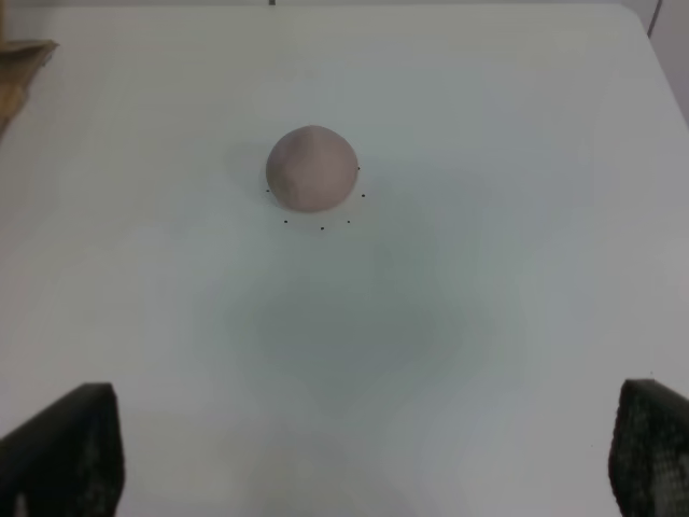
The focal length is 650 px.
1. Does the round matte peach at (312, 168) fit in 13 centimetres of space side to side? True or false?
true
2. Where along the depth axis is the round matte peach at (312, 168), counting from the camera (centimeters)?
The camera is 48.1 centimetres from the round matte peach at (312, 168).
